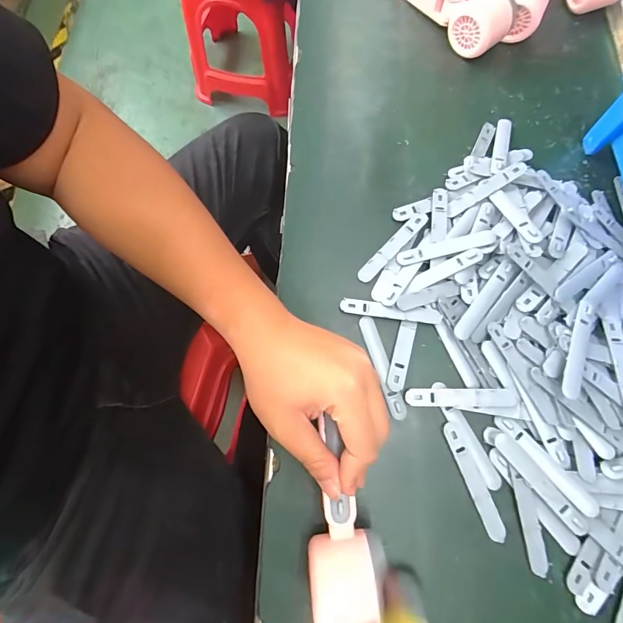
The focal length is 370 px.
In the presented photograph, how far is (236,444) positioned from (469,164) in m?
0.704

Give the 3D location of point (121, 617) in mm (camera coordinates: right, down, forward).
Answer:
(-185, 295, 391)

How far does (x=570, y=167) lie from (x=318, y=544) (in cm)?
45.3

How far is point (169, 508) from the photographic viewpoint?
17.87 inches

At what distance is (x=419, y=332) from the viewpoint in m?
0.353

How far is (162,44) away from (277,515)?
1798 millimetres

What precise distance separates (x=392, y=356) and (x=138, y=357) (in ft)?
0.954

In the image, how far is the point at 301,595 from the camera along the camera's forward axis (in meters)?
0.312

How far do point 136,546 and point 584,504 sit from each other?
1.427 ft

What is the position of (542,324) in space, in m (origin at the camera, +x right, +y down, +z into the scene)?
(0.209, 0.009, 0.335)

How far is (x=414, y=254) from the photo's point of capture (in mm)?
362

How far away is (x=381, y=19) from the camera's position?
462 millimetres

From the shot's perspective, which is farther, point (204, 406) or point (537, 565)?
point (204, 406)

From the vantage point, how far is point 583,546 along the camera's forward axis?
1.039ft

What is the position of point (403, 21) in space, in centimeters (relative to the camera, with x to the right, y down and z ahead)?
(12.1, -38.3, 44.8)

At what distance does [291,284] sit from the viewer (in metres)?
0.363

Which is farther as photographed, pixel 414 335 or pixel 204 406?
pixel 204 406

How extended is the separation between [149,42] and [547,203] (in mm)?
1777

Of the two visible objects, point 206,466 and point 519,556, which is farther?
point 206,466

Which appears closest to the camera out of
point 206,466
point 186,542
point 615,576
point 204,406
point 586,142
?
point 615,576

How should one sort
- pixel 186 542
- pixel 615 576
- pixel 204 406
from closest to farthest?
pixel 615 576 → pixel 186 542 → pixel 204 406

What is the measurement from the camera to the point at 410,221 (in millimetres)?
373

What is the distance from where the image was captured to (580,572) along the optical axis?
0.313m
